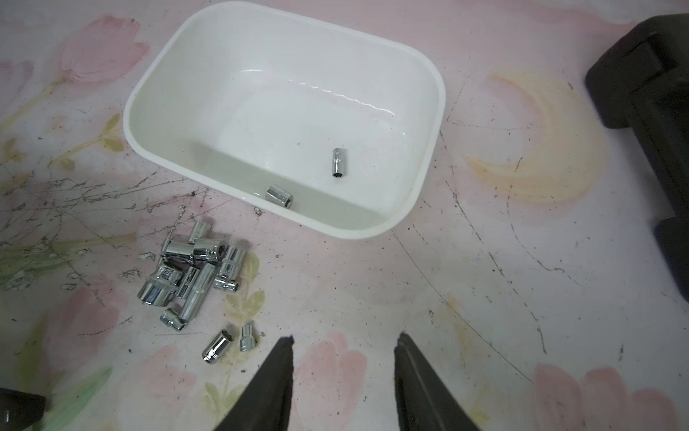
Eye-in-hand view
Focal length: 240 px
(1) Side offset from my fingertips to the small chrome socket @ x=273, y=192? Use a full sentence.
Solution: I need to move sideways to line up with the small chrome socket @ x=273, y=192, and the move is 68 mm left.
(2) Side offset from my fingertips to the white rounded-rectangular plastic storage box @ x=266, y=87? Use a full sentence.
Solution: I need to move sideways to line up with the white rounded-rectangular plastic storage box, and the move is 87 mm left.
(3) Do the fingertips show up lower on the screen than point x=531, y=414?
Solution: No.
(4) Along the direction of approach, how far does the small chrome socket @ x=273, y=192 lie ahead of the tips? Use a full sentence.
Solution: Depth-wise, along the approach, the small chrome socket @ x=273, y=192 lies in front of the fingers by 160 mm.
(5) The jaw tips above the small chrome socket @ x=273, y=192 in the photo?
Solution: No.
